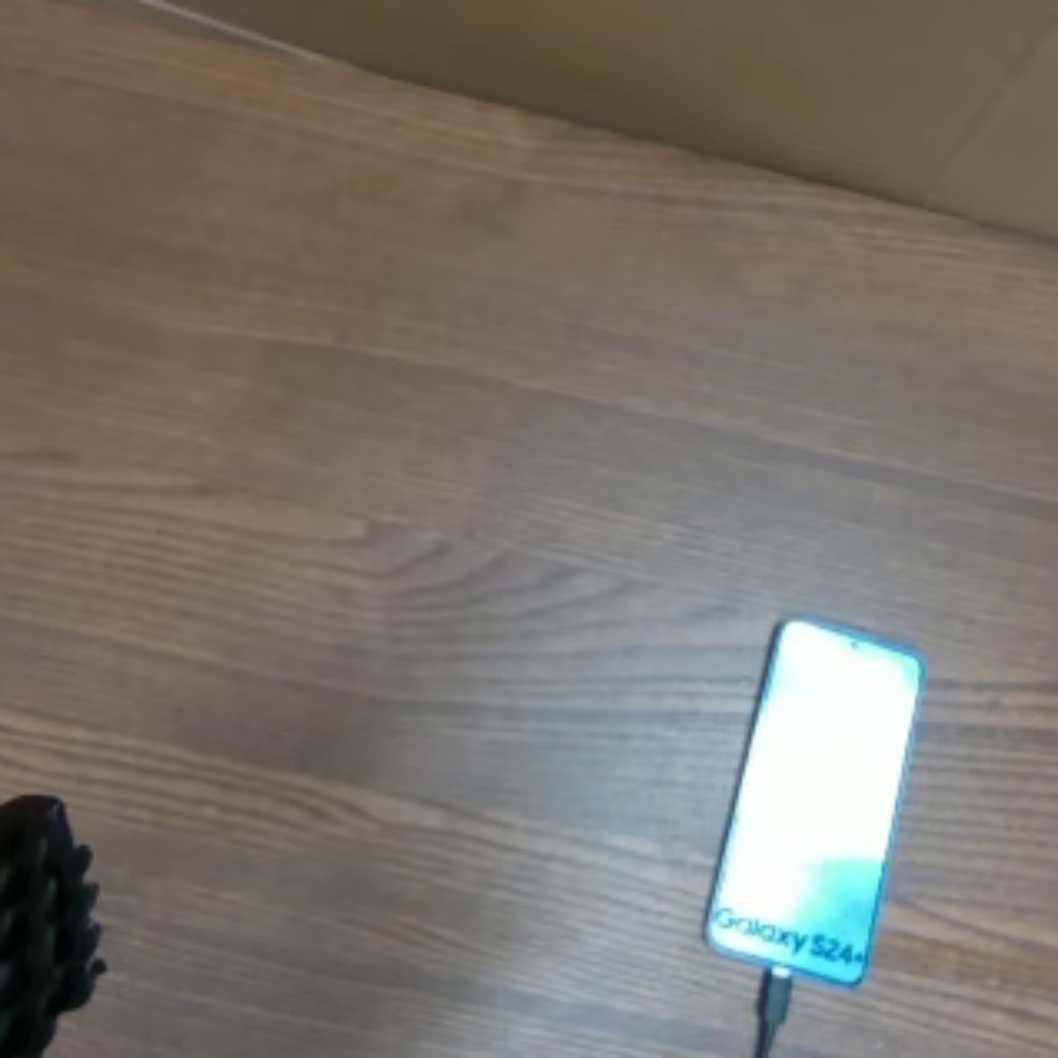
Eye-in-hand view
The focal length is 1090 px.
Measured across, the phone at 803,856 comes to 3.0 inches.
